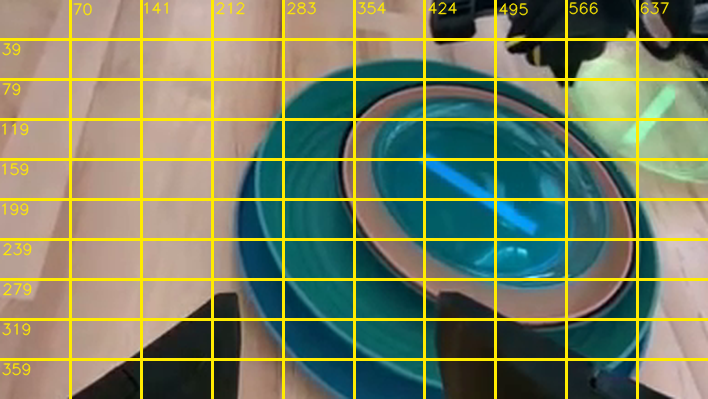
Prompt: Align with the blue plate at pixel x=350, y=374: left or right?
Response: right

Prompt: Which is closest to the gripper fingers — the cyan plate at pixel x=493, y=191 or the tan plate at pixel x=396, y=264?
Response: tan plate

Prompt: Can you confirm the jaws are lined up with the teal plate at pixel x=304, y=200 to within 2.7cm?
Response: No

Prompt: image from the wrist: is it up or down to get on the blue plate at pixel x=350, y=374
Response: down

